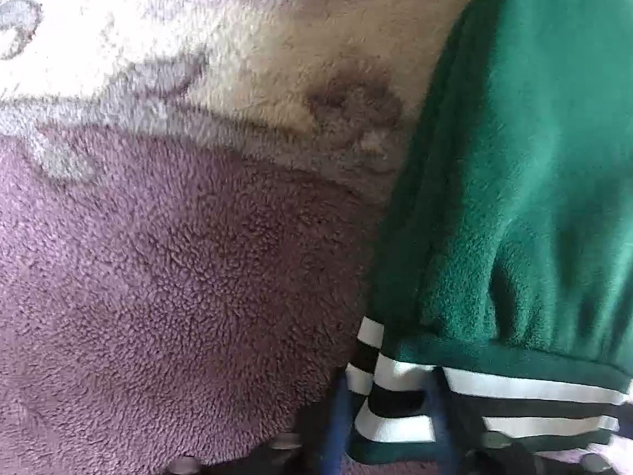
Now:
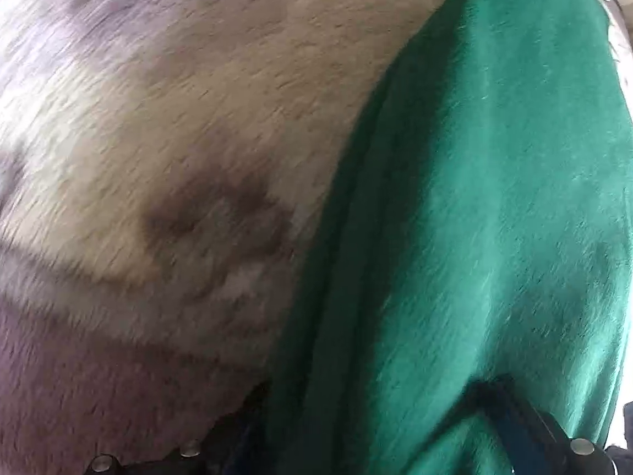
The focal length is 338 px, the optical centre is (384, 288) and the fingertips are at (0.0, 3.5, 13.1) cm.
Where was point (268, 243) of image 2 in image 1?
[390, 119]
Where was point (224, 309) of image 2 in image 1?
[361, 155]
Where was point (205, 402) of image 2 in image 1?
[341, 215]
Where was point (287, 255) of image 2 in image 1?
[402, 128]
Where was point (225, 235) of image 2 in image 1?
[362, 110]
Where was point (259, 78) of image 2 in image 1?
[374, 20]
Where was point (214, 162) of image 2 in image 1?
[353, 66]
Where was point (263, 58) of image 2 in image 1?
[374, 8]
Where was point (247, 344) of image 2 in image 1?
[375, 180]
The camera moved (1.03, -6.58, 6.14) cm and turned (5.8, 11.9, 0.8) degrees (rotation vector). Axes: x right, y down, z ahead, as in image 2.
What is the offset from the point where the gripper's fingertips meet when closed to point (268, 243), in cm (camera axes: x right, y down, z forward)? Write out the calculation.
In image 1: (390, 119)
Lens distortion: too large to triangulate
Estimated depth ≈ 13.2 cm
Right of the camera ≈ -4.8 cm
Down from the camera ≈ -1.8 cm
Offset = (right, down, depth) − fingertips = (-4.8, -1.8, 13.2) − (0.0, 3.5, 13.1) = (-4.8, -5.3, 0.1) cm
Between the fingers? no
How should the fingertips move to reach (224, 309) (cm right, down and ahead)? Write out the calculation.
In image 1: (361, 155)
Lens distortion: too large to triangulate
Estimated depth ≈ 12.1 cm
Right of the camera ≈ -6.3 cm
Down from the camera ≈ 0.8 cm
Offset = (right, down, depth) − fingertips = (-6.3, 0.8, 12.1) − (0.0, 3.5, 13.1) = (-6.3, -2.7, -1.0) cm
Between the fingers? no
